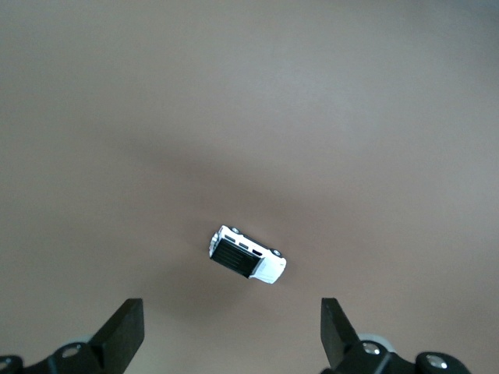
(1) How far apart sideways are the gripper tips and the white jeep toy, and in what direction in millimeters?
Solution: left by 20
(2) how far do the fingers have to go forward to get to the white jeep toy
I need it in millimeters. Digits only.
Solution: 302
